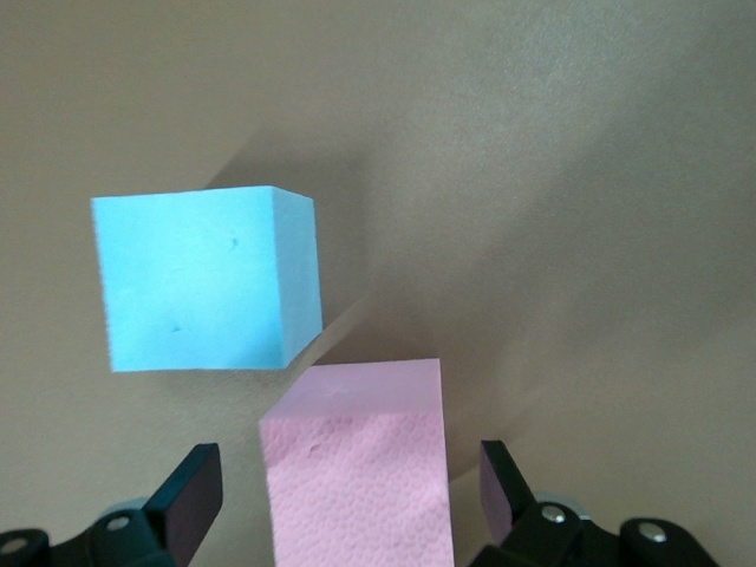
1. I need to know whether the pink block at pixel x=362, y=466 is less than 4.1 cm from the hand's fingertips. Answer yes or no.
yes
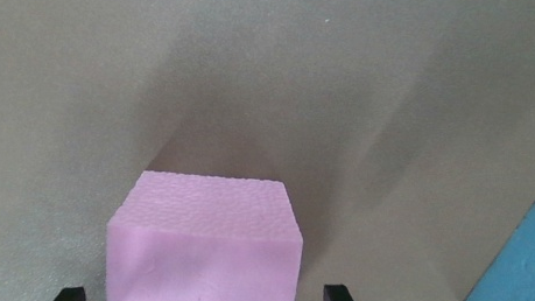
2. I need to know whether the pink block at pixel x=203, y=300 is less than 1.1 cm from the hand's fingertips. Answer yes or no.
no
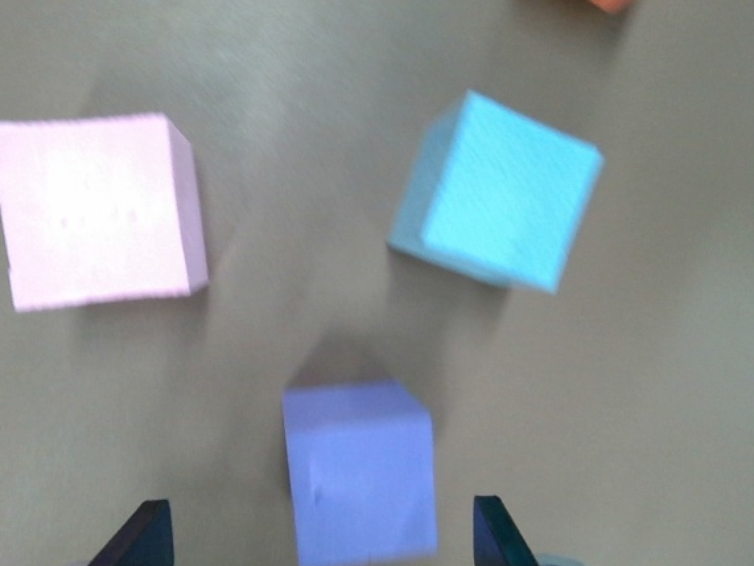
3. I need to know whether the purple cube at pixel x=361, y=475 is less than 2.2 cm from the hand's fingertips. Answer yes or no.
no
